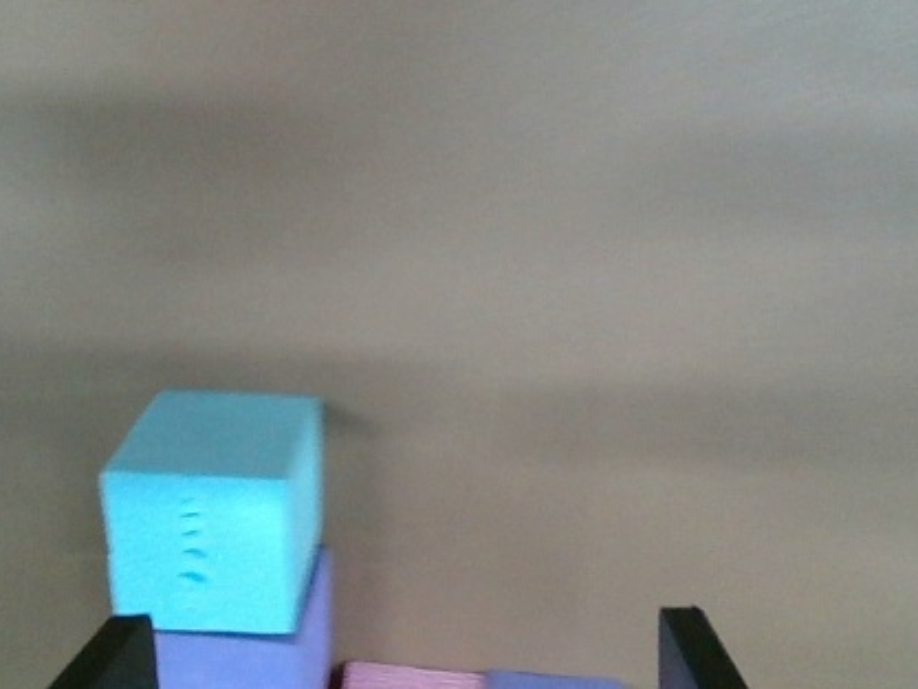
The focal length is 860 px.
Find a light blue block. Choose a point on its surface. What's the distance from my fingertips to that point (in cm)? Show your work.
Where the fingertips would meet: pixel (411, 624), depth ≈ 16.4 cm
Light blue block: pixel (210, 487), depth ≈ 26.5 cm
Forward = object depth − fingertip depth = 26.5 − 16.4 = 10.1 cm
Right of the fingertips ≈ -6.9 cm
Down from the fingertips ≈ -0.6 cm
Total distance = √(forward² + right² + down²) = √(10.1² + (-6.9)² + (-0.6)²) = 12.2 cm
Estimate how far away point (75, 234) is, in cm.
30.1
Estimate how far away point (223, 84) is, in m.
0.285
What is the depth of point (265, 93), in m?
0.286
